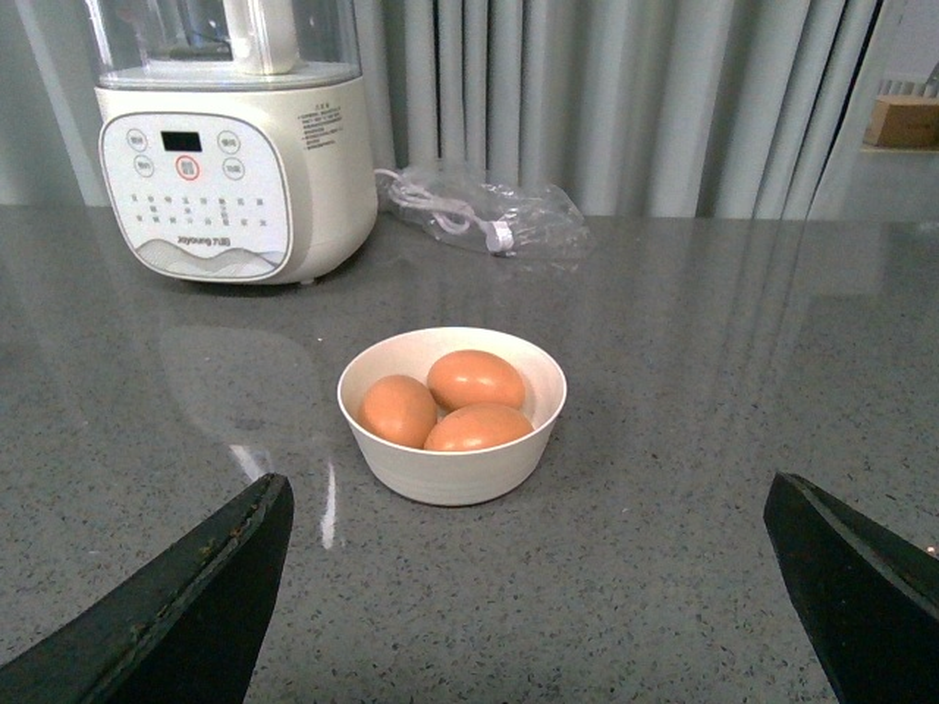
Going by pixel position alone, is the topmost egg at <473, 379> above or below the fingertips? above
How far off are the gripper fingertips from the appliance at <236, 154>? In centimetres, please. around 41.7 cm
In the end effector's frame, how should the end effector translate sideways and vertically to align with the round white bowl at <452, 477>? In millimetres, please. left: 17 mm; down: 114 mm
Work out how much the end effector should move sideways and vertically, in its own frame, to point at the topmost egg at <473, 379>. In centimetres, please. left: 0.7 cm; down: 10.3 cm
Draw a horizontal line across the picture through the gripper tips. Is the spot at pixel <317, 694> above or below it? below
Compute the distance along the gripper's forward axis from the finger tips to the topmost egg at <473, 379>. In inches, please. around 7.9 in
